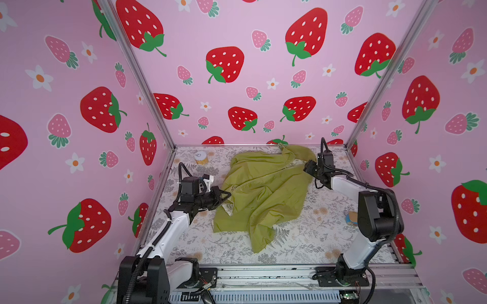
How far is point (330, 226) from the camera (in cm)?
90.0
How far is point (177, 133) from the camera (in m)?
1.191
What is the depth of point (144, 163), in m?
0.972
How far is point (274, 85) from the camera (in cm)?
96.6
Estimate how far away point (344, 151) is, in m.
1.222
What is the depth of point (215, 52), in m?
0.842
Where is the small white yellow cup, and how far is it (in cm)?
(201, 158), 110.6 cm
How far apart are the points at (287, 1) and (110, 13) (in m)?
0.674
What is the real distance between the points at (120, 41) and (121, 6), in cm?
11.8
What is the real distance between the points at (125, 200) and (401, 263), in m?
1.268
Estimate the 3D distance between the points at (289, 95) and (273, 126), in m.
0.224
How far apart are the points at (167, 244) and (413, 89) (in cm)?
107.7
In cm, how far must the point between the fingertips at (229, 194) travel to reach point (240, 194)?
6.4
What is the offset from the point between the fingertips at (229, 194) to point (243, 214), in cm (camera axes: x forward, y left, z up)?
7.4, -5.8, -11.3
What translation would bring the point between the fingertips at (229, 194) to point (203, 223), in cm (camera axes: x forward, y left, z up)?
8.1, 14.0, -15.6
